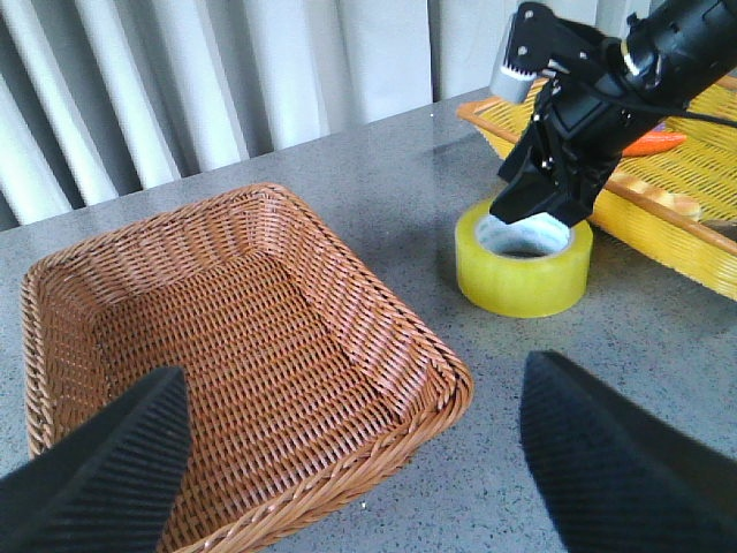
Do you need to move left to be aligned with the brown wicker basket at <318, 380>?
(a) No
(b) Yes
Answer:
b
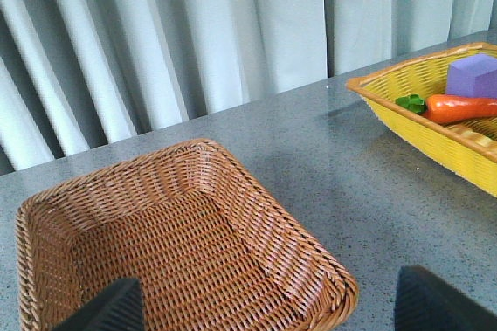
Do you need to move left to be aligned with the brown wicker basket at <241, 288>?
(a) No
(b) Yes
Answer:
b
